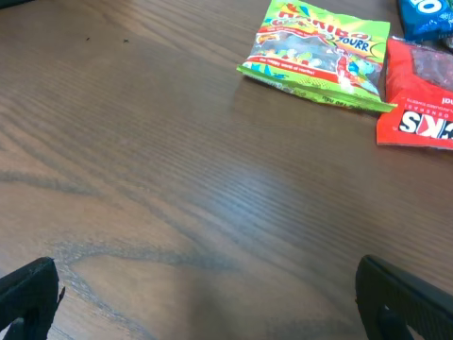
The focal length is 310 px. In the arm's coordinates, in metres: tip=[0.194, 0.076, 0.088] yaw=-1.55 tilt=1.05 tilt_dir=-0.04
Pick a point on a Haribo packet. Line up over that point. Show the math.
Haribo packet: at (316, 56)
Going straight down, the gripper lands at: (184, 329)
Offset right in the image ≈ 0.116 m
Offset up in the image ≈ 0.234 m
Image right, in the arm's axes = (cos(yaw), sin(yaw)) = (cos(-1.55), sin(-1.55)) = (0.021, -1.000)
Image up, in the arm's axes = (-sin(yaw), cos(yaw)) = (1.000, 0.021)
Move = offset right × image right + offset up × image up = 0.116 × (0.021, -1.000) + 0.234 × (1.000, 0.021) = (0.236, -0.111) m
New position = tip + move = (0.194, 0.076) + (0.236, -0.111) = (0.430, -0.035) m
Length of the move = √(0.236² + (-0.111)²) = 0.261 m
Lined up to begin with (within 0.02 m)? 0.261 ≥ 0.02, so no
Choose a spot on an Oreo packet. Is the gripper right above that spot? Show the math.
Oreo packet: at (432, 23)
Going straight down, the gripper lands at: (184, 329)
Offset right in the image ≈ 0.272 m
Offset up in the image ≈ 0.315 m
Image right, in the arm's axes = (cos(yaw), sin(yaw)) = (cos(-1.55), sin(-1.55)) = (0.021, -1.000)
Image up, in the arm's axes = (-sin(yaw), cos(yaw)) = (1.000, 0.021)
Move = offset right × image right + offset up × image up = 0.272 × (0.021, -1.000) + 0.315 × (1.000, 0.021) = (0.321, -0.265) m
New position = tip + move = (0.194, 0.076) + (0.321, -0.265) = (0.515, -0.189) m
Length of the move = √(0.321² + (-0.265)²) = 0.416 m
Lined up (within 0.02 m)? 0.416 ≥ 0.02, so no
